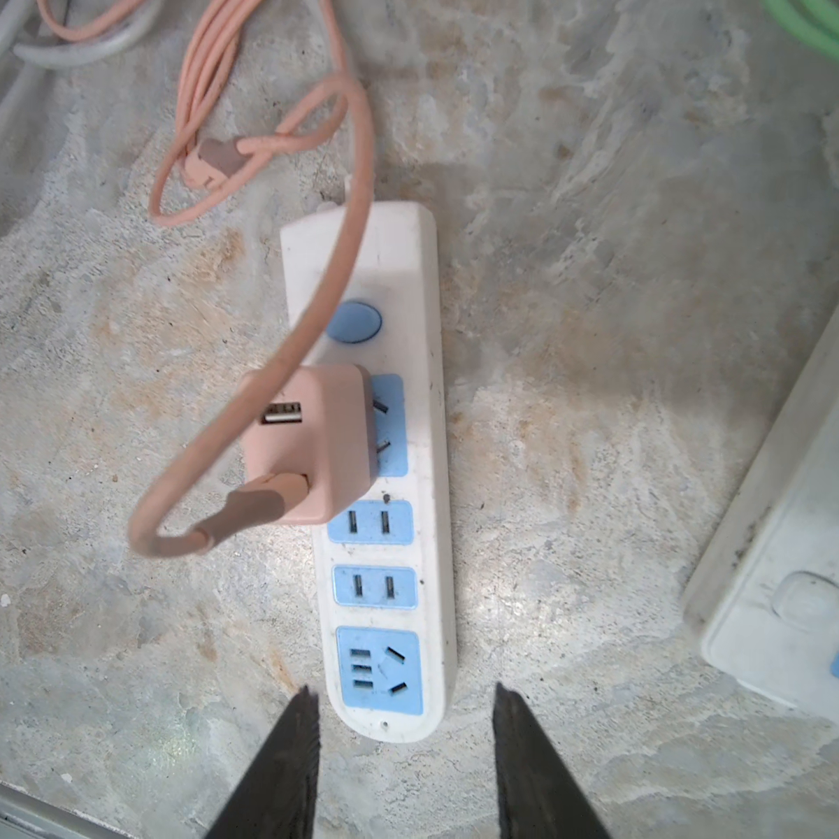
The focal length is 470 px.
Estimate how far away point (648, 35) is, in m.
0.154
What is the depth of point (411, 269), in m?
0.158
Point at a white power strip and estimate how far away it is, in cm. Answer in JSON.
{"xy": [384, 546], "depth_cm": 17.9}
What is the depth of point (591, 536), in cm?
18.7
